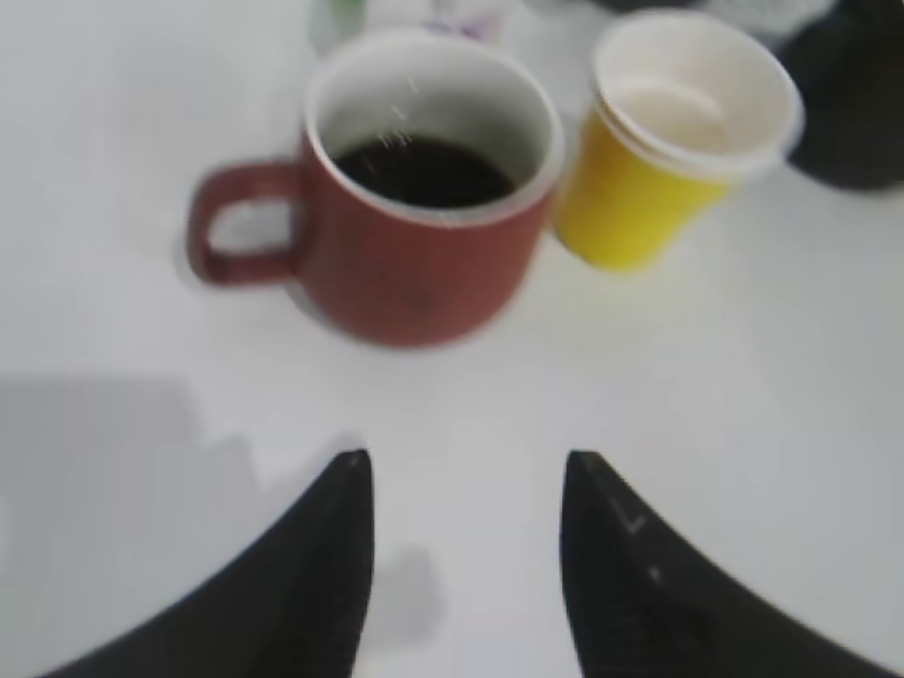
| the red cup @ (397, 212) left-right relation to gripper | Left |
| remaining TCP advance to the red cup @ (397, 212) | 3.1 in |
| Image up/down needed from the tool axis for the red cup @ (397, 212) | Up |
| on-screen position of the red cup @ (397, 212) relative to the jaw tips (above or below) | Above |
